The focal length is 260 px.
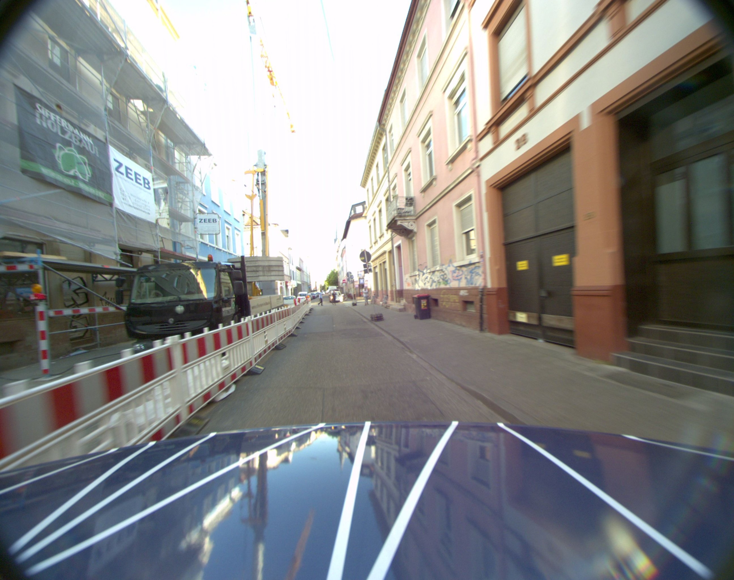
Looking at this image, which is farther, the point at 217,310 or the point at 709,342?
the point at 217,310

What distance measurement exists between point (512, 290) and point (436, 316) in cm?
407

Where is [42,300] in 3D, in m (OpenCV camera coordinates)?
(-9.25, 0.23, 7.31)

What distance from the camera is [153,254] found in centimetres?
1019

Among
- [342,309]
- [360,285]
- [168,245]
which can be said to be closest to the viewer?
[168,245]

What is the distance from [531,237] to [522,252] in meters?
0.39

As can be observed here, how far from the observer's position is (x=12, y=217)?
18.3ft

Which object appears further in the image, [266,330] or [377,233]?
[377,233]

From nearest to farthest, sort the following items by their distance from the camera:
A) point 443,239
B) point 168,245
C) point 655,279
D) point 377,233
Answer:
point 655,279 → point 443,239 → point 168,245 → point 377,233

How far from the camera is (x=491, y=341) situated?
6.59 meters

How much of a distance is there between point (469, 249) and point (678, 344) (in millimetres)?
5323

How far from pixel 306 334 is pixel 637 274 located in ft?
30.8

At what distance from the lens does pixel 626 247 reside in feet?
12.6

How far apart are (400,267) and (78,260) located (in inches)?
544

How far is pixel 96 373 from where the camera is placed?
617 centimetres

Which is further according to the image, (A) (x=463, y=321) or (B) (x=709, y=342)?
(A) (x=463, y=321)

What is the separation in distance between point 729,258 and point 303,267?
78137mm

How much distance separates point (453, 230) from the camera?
28.0 ft

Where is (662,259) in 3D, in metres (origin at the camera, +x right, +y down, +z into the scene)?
(4.27, -0.49, 3.75)

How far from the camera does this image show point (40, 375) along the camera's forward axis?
6155 mm

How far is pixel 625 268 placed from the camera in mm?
3848

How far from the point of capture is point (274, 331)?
711cm

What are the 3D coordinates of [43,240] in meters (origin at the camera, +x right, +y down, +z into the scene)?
(-9.21, -1.49, 7.31)
